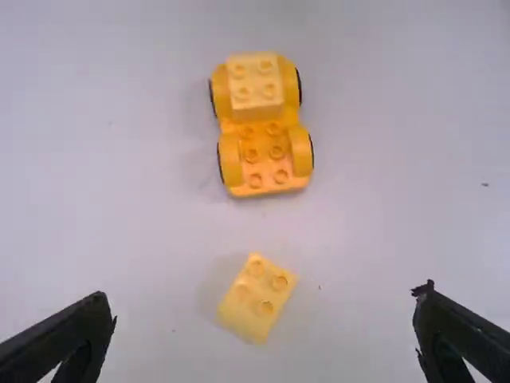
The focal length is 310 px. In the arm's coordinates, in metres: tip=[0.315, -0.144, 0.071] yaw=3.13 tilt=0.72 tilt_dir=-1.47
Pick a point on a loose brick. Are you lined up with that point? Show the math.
Loose brick: at (256, 298)
Spot straight below the gripper: (277, 293)
Error right in the image ~ -0.012 m
Error up in the image ~ -0.003 m
Image right, in the arm's axes = (cos(yaw), sin(yaw)) = (cos(3.13), sin(3.13)) = (-1.000, 0.012)
Image up, in the arm's axes = (-sin(yaw), cos(yaw)) = (-0.012, -1.000)
Move = error right * image right + error up * image up = -0.012 * (-1.000, 0.012) + (-0.003) * (-0.012, -1.000) = (0.012, 0.003) m
New position = tip + move = (0.315, -0.144) + (0.012, 0.003) = (0.327, -0.141) m
Length of the move = sqrt(0.012**2 + 0.003**2) = 0.012 m
Lined up (within 0.02 m)? 0.012 < 0.02, so yes
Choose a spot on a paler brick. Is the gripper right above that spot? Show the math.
Paler brick: at (255, 84)
Spot straight below the gripper: (277, 293)
Error right in the image ~ -0.010 m
Error up in the image ~ 0.124 m
Image right, in the arm's axes = (cos(yaw), sin(yaw)) = (cos(3.13), sin(3.13)) = (-1.000, 0.012)
Image up, in the arm's axes = (-sin(yaw), cos(yaw)) = (-0.012, -1.000)
Move = error right * image right + error up * image up = -0.010 * (-1.000, 0.012) + 0.124 * (-0.012, -1.000) = (0.009, -0.124) m
New position = tip + move = (0.315, -0.144) + (0.009, -0.124) = (0.324, -0.268) m
Length of the move = sqrt(0.009**2 + (-0.124)**2) = 0.124 m
Lined up (within 0.02 m)? 0.124 >= 0.02, so no
